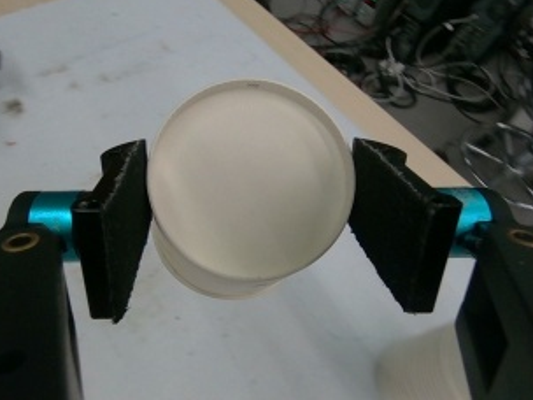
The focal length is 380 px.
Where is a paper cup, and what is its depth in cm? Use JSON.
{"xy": [251, 185], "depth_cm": 9.8}
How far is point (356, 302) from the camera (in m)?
0.353
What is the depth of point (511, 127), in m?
1.208
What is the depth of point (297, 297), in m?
0.351
